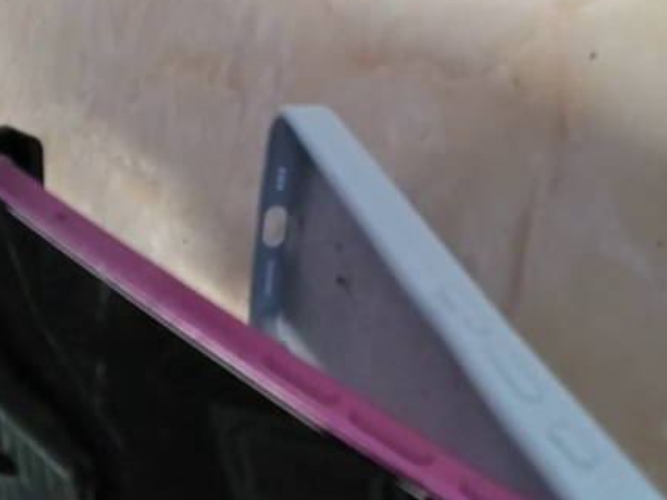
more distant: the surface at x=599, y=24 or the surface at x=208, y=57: the surface at x=208, y=57
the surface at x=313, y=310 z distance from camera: 18.8 cm
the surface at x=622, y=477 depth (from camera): 8.8 cm
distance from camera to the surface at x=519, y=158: 16.4 cm
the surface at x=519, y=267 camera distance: 16.2 cm
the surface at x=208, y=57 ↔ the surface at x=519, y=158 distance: 14.1 cm
